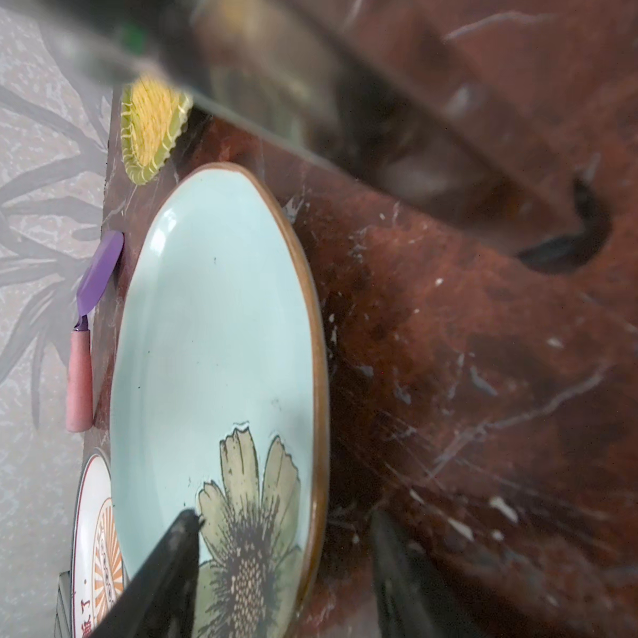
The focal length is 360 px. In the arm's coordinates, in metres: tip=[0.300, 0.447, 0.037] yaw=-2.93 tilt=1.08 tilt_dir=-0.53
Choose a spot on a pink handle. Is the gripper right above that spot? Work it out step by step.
Pink handle: pixel (79, 366)
Where the gripper would land: (305, 519)
Error right in the picture ≈ -0.335 m
Error up in the picture ≈ 0.055 m
Picture right, in the arm's axes = (cos(yaw), sin(yaw)) = (cos(-2.93), sin(-2.93)) = (-0.978, -0.210)
Picture up, in the arm's axes = (-sin(yaw), cos(yaw)) = (0.210, -0.978)
Move = error right × picture right + error up × picture up = -0.335 × (-0.978, -0.210) + 0.055 × (0.210, -0.978) = (0.339, 0.017) m
Target = tip + move = (0.300, 0.447) + (0.339, 0.017) = (0.639, 0.464) m
Length of the move = √(0.339² + 0.017²) = 0.339 m
Lined up (within 0.02 m)? 0.339 ≥ 0.02, so no
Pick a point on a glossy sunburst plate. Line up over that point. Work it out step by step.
Glossy sunburst plate: pixel (153, 107)
Where the gripper would land: (305, 519)
Error right in the picture ≈ -0.162 m
Error up in the picture ≈ 0.224 m
Picture right, in the arm's axes = (cos(yaw), sin(yaw)) = (cos(-2.93), sin(-2.93)) = (-0.978, -0.210)
Picture up, in the arm's axes = (-sin(yaw), cos(yaw)) = (0.210, -0.978)
Move = error right × picture right + error up × picture up = -0.162 × (-0.978, -0.210) + 0.224 × (0.210, -0.978) = (0.205, -0.185) m
Target = tip + move = (0.300, 0.447) + (0.205, -0.185) = (0.505, 0.262) m
Length of the move = √(0.205² + (-0.185)²) = 0.276 m
Lined up before the move (within 0.02 m)? 0.276 ≥ 0.02, so no
